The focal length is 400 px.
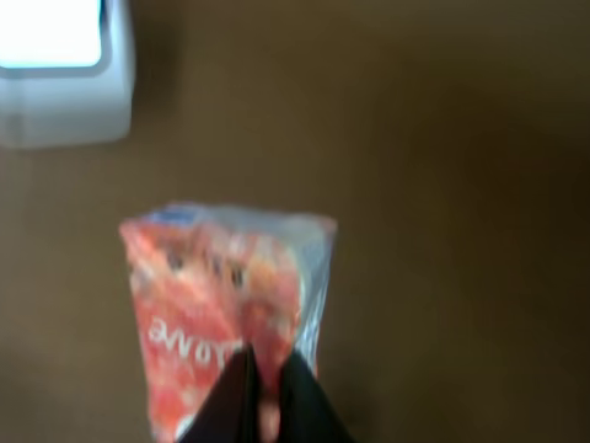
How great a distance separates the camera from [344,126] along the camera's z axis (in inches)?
14.29

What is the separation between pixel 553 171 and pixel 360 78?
26.3 cm

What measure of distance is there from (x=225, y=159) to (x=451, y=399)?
1.008 feet

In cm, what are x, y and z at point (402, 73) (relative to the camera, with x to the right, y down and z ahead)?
(10.4, -14.4, 39.4)

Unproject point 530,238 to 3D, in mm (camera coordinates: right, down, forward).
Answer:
(254, 18, 447)

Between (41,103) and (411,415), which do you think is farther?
(411,415)

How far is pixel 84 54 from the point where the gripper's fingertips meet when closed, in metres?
0.219

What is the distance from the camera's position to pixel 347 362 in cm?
34.6

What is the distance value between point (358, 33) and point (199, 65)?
6.21 inches

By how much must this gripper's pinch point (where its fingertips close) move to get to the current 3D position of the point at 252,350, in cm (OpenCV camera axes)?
(-0.3, -0.5, -0.3)

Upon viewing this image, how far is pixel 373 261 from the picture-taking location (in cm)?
36.4

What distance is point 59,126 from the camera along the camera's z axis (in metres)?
0.269

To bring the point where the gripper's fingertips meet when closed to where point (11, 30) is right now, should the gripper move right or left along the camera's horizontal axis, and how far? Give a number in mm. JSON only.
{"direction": "left", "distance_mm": 148}

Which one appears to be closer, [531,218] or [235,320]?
[235,320]

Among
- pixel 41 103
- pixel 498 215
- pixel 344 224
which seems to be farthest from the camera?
pixel 498 215

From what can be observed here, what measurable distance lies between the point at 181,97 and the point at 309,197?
132 millimetres

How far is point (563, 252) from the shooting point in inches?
18.35

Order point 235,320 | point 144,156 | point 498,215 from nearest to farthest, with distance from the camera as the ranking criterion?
point 235,320, point 144,156, point 498,215

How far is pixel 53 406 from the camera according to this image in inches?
10.06

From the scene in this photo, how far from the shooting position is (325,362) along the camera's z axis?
1.109 ft

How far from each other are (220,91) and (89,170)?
0.391 feet

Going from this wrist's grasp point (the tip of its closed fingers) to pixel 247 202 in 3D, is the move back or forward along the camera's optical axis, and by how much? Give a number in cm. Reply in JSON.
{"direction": "forward", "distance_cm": 22.6}

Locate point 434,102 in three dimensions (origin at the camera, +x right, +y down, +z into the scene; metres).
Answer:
(0.139, -0.119, 0.407)

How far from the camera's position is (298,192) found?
1.114 feet

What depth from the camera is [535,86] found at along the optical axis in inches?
18.38

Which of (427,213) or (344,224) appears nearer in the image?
(344,224)

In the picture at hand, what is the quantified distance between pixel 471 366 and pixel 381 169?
212 mm
